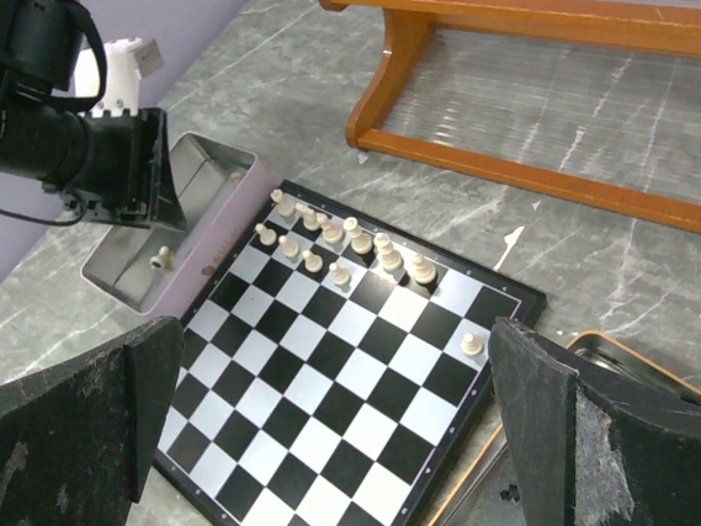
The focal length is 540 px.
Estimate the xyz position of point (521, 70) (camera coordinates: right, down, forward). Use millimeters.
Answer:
(171, -192, 531)

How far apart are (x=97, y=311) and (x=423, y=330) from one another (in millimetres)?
359

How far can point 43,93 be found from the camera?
36.8cm

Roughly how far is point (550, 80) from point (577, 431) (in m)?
0.49

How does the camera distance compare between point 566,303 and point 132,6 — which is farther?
point 132,6

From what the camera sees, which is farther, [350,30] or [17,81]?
[350,30]

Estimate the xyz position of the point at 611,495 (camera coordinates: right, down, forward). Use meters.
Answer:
(0.039, 0.035, 0.079)

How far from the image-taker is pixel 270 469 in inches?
16.26

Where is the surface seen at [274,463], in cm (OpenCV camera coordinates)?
(-5.9, 15.6, 41.5)

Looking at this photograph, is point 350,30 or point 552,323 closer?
point 552,323

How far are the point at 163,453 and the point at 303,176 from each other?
29.7cm

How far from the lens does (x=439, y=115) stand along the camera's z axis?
21.23 inches

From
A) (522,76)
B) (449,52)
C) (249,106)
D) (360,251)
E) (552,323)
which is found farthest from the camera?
(249,106)

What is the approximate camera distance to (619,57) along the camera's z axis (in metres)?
0.50

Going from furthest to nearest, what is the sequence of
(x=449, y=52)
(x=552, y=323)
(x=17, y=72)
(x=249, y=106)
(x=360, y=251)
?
(x=249, y=106), (x=449, y=52), (x=360, y=251), (x=552, y=323), (x=17, y=72)

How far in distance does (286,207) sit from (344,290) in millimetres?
109

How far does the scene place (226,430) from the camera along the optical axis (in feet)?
1.45

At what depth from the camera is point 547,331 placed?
41.0 cm

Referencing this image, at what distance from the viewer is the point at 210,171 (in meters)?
0.61

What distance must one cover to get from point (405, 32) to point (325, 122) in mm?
124

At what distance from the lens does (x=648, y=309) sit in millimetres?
394

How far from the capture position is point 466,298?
1.395 ft

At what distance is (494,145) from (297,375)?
0.28m
